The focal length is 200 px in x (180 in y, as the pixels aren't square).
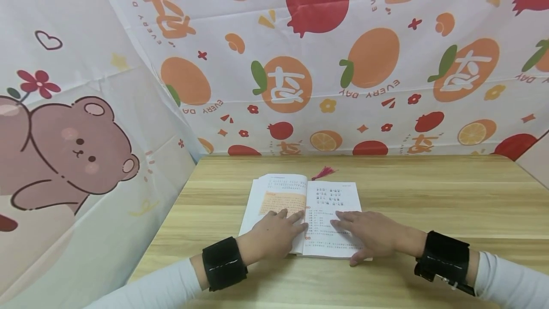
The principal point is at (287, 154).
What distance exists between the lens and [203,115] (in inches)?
22.18

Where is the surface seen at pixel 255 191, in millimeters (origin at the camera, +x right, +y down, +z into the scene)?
(-86, 112, 549)

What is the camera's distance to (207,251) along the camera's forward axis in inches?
12.15

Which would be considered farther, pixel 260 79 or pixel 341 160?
pixel 341 160

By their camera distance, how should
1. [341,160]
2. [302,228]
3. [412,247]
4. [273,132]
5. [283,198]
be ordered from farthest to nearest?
[341,160] > [273,132] > [283,198] > [302,228] > [412,247]

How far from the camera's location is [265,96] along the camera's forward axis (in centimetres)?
50.7

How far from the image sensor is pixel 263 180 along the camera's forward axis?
574mm

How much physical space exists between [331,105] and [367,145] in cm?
21.0

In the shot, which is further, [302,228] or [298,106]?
[298,106]

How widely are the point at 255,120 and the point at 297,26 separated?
26.8 centimetres

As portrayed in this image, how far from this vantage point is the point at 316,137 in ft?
2.013

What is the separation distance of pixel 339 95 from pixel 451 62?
0.245 m

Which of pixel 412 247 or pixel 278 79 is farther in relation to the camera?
pixel 278 79

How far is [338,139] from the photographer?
2.039 ft

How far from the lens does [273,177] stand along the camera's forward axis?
575mm

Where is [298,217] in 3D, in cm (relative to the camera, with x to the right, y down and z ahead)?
(2.3, 15.2, 43.8)

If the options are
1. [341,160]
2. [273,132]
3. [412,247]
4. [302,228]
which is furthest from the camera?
[341,160]

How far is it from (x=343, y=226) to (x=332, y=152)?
305 millimetres

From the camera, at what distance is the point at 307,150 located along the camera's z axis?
66.8 cm

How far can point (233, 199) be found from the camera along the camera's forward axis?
54.7 centimetres

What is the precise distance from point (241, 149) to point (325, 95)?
33.5 centimetres

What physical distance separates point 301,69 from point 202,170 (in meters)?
0.446

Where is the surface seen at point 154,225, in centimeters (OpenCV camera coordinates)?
(-33.4, 20.0, 51.0)
